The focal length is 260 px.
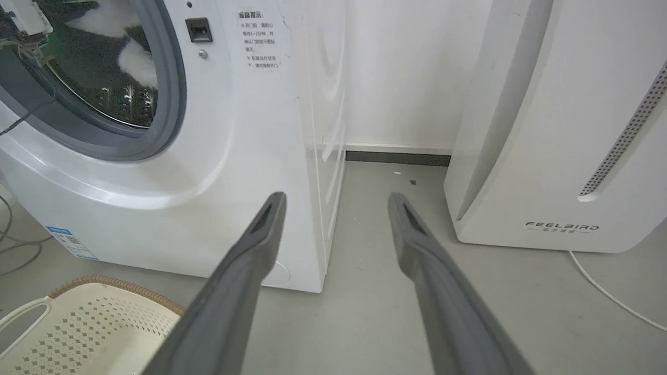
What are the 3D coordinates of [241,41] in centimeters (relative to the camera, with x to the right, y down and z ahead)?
(-8.5, -13.3, 23.4)

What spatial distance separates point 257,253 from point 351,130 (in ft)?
2.650

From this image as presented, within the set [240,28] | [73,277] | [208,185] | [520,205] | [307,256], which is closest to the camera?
[240,28]

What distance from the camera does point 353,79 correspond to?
750mm

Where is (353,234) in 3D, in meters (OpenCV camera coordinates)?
(0.052, 0.126, 0.667)

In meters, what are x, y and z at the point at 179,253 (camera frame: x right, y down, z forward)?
(-0.298, 0.132, 0.494)

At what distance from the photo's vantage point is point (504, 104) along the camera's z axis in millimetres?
429

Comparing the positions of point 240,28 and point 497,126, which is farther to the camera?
point 497,126

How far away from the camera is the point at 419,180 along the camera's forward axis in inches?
32.64

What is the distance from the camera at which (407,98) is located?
75.8cm

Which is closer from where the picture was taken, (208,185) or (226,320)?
(226,320)

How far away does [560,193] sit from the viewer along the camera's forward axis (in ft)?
1.542

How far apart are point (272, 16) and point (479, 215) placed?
1.759ft

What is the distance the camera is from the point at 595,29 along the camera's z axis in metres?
0.304

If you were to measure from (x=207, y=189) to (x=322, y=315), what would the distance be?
1.084ft

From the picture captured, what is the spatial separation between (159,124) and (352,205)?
0.527 metres

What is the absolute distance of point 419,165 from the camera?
2.927 ft

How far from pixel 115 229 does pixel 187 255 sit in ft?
0.462

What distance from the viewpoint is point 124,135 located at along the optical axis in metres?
0.414

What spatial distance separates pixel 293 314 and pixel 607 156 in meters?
0.630

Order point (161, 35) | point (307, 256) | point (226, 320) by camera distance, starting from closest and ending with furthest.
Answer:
point (226, 320) → point (161, 35) → point (307, 256)

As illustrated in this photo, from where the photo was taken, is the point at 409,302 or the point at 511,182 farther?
the point at 409,302

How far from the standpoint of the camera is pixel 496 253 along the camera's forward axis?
1.982ft
